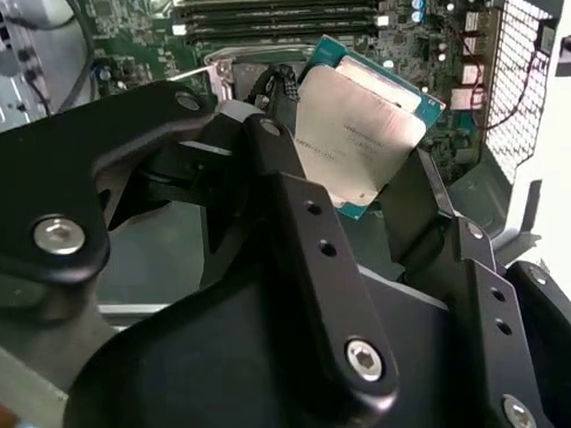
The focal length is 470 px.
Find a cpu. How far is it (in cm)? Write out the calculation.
Pixel: (357, 128)
Edge pixels: (297, 101), (402, 163)
Size in pixels = √((402 − 297)² + (163 − 101)²) = 122 px
True size ≈ 4.1 cm
Depth = focal length × true size / size in pixels = 470 × 4.1 / 122 = 15.8 cm
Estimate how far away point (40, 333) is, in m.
0.063
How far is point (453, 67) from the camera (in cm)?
35.9
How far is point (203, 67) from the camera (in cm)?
36.7
